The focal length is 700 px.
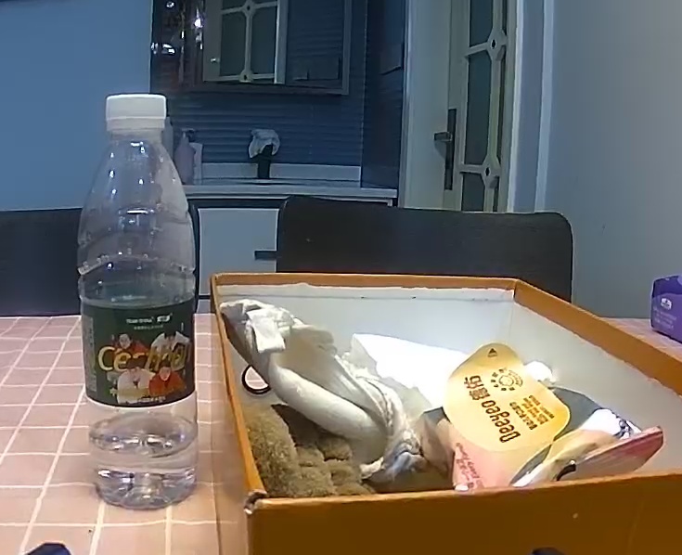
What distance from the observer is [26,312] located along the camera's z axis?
2.650 ft

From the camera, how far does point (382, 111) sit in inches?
96.88

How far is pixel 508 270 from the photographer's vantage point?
0.944 meters

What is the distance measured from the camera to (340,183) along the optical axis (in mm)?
2701

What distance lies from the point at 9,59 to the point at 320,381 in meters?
1.994

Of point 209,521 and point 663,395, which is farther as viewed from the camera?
point 209,521

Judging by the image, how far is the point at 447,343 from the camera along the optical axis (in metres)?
0.472

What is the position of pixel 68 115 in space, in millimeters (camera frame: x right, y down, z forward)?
(-803, -508, 1945)

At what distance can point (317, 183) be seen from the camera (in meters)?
2.595

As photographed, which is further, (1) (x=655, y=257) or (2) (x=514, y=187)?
(2) (x=514, y=187)

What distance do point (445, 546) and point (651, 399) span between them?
0.203m

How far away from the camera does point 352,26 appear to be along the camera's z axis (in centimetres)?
261.1

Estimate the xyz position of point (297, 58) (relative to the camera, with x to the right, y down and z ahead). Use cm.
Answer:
(-16.0, -85.4, 261.7)

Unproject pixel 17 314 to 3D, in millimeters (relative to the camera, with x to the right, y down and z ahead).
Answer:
(-402, 36, 803)

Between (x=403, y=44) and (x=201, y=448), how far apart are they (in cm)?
197.3

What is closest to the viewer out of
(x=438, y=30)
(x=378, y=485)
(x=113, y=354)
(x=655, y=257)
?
(x=378, y=485)

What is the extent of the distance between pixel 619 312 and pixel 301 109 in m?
1.811

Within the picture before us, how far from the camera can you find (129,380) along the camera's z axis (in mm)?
345

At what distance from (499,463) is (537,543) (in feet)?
0.264

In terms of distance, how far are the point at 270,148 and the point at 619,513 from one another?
2492 millimetres

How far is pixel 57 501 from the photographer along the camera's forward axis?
0.363 m

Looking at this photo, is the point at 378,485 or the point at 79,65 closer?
the point at 378,485

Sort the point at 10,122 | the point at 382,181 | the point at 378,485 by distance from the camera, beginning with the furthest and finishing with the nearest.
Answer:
the point at 382,181 > the point at 10,122 > the point at 378,485
